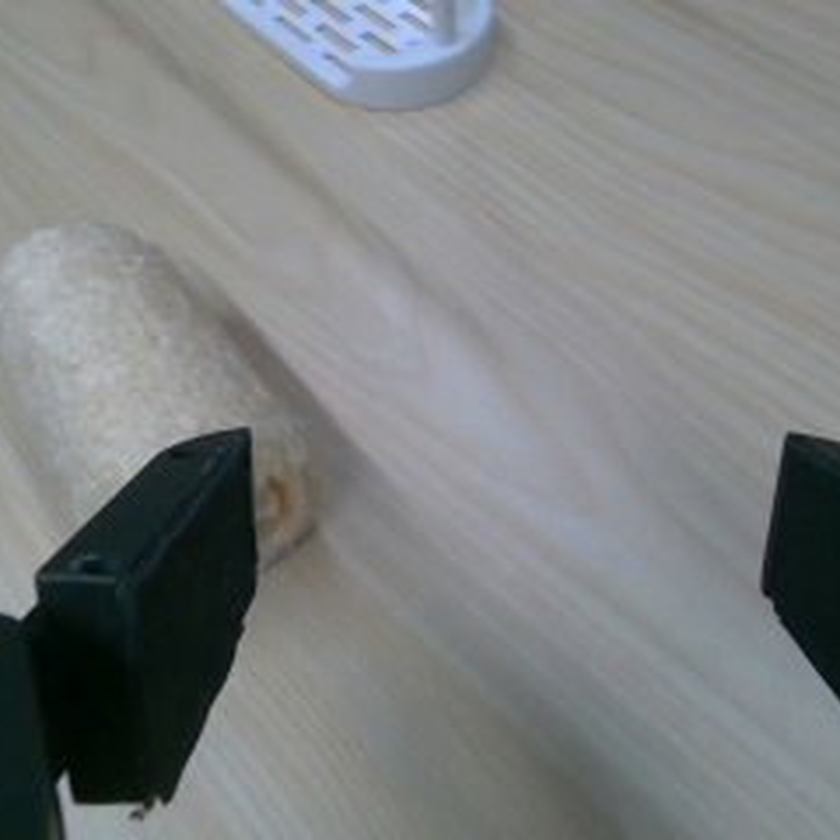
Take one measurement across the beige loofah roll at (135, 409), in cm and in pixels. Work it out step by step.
Real span ≈ 4.4 cm
Opposite edges: (53, 475), (226, 338)
Apparent span = √((226 − 53)² + (475 − 338)²) = 221 px
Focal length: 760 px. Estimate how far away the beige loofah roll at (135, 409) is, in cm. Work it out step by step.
Distance = focal length × real span ÷ apparent span = 760 × 4.4 ÷ 221 = 15.1 cm
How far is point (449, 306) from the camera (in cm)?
21.5
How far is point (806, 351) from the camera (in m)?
0.203
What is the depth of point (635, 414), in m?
0.195
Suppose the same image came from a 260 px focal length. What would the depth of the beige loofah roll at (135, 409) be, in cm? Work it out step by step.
Distance = focal length × real span ÷ apparent span = 260 × 4.4 ÷ 221 = 5.2 cm
